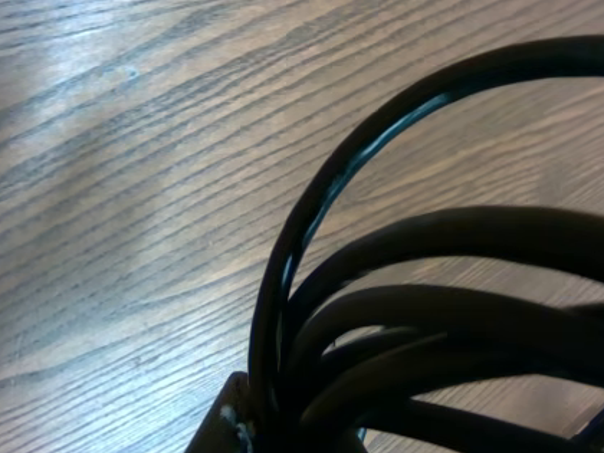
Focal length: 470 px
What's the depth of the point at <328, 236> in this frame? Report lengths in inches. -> 10.9 in.
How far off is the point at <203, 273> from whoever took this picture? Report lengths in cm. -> 24.1 cm.
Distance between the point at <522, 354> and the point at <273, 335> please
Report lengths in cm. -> 4.7 cm.
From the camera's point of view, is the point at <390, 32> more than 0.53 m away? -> No.
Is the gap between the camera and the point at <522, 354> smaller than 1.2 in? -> No.
